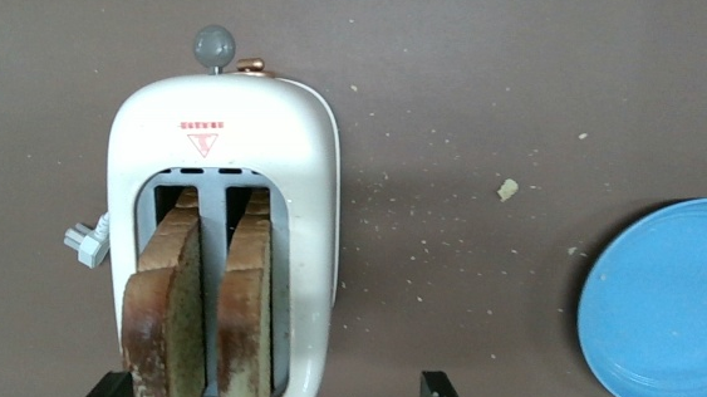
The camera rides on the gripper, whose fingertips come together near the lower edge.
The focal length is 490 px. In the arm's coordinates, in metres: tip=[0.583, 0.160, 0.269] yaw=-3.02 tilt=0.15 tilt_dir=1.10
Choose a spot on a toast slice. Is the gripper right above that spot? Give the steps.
Toast slice: at (245, 329)
Where the gripper would land: (308, 262)
Offset right in the picture ≈ -0.020 m
Offset up in the picture ≈ -0.003 m
Picture right, in the arm's axes = (cos(yaw), sin(yaw)) = (cos(-3.02), sin(-3.02)) = (-0.993, -0.121)
Picture up, in the arm's axes = (-sin(yaw), cos(yaw)) = (0.121, -0.993)
Move = offset right × picture right + offset up × picture up = -0.020 × (-0.993, -0.121) + (-0.003) × (0.121, -0.993) = (0.019, 0.005) m
Goal = tip + move = (0.583, 0.160) + (0.019, 0.005) = (0.602, 0.165) m
Length of the move = √(0.019² + 0.005²) = 0.01965 m
Lined up (within 0.02 m)? 0.01965 < 0.02, so yes
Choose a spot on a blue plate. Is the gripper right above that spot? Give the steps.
Blue plate: at (644, 298)
Where the gripper would land: (308, 262)
Offset right in the picture ≈ 0.282 m
Offset up in the picture ≈ -0.087 m
Picture right, in the arm's axes = (cos(yaw), sin(yaw)) = (cos(-3.02), sin(-3.02)) = (-0.993, -0.121)
Picture up, in the arm's axes = (-sin(yaw), cos(yaw)) = (0.121, -0.993)
Move = offset right × picture right + offset up × picture up = 0.282 × (-0.993, -0.121) + (-0.087) × (0.121, -0.993) = (-0.291, 0.052) m
Goal = tip + move = (0.583, 0.160) + (-0.291, 0.052) = (0.292, 0.212) m
Length of the move = √((-0.291)² + 0.052²) = 0.296 m
Lined up (within 0.02 m)? 0.296 ≥ 0.02, so no
